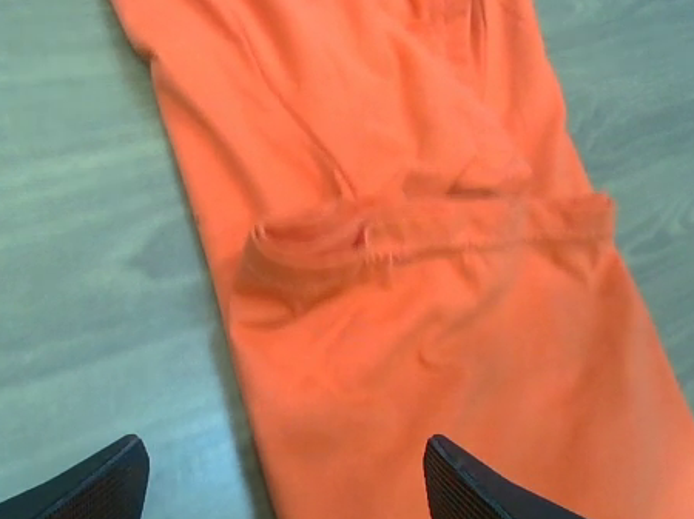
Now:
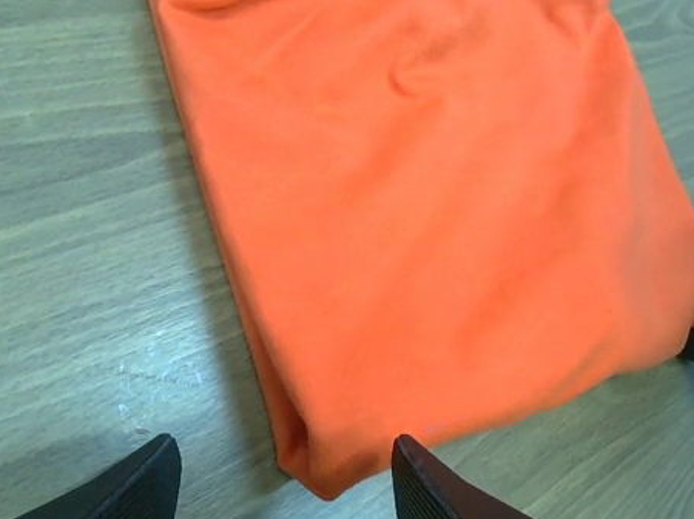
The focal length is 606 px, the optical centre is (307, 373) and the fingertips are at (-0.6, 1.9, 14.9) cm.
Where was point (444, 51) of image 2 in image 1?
[463, 324]
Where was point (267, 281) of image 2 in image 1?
out of view
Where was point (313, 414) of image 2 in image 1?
out of view
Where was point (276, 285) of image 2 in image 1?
out of view
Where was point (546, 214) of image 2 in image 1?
[558, 459]
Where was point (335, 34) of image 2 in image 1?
[370, 326]
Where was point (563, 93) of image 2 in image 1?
[572, 332]
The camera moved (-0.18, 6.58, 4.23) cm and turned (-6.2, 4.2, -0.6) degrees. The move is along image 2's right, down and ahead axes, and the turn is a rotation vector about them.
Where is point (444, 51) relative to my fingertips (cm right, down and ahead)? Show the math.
Match in image 1: (463, 324)
Lens distortion: small
With the camera's turn undone = (463, 324) rotated by (6.2, -4.2, 0.6) degrees = (419, 260)
Parallax in y = 260 - 51 = 209 px
Pixels from centre = 260 - 373 = -113 px
Depth = (focal length * move down - pixels from centre * move ahead) / parallax = (606 * 6.58 - (-113) * 4.23) / 209 = (3987.48 - (-477.99)) / 209 = 4465.47 / 209 = 21.4 cm
Right of the camera = (x - centre x) * depth / focal length = (444 - 307) * 21.4 / 606 = 4.8 cm
Down from the camera = (y - centre y) * depth / focal length = (51 - 373) * 21.4 / 606 = -11.4 cm
From the fingertips = (right, down, depth) - fingertips = (4.8, -11.4, 21.4) - (-0.6, 1.9, 14.9) = (5.4, -13.3, 6.5) cm
Is that point where the fingertips would close? no
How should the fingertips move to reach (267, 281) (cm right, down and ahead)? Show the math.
Match in image 1: out of view, so can't triangulate
Estimated depth: about 16.6 cm
Right of the camera = (x - centre x) * depth / focal length = (267 - 307) * 16.6 / 606 = -1.1 cm
Down from the camera = (y - centre y) * depth / focal length = (281 - 373) * 16.6 / 606 = -2.5 cm
From the fingertips = (right, down, depth) - fingertips = (-1.1, -2.5, 16.6) - (-0.6, 1.9, 14.9) = (-0.5, -4.4, 1.7) cm
Is that point where the fingertips would close? no
